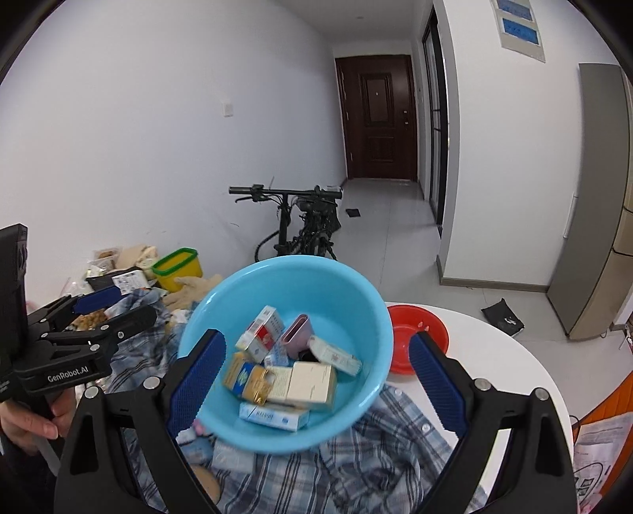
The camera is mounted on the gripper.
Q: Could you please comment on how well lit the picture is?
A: The picture is evenly and brightly lit, with most of the scene clearly visible.
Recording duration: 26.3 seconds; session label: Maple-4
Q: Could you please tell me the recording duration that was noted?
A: 26.3 seconds
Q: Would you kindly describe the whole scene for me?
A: This is an indoor living space with white walls and a pale tiled floor, with a hallway leading to a closed door. In the foreground, a basin holding several small boxes sits among checked fabric and assorted clutter, with gripper jaws on either side. A bicycle is parked behind it, and a tall refrigerator-like appliance stands on the right.
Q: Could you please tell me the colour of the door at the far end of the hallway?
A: Dark brown
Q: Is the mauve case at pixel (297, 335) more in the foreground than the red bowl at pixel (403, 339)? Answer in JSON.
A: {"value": true}
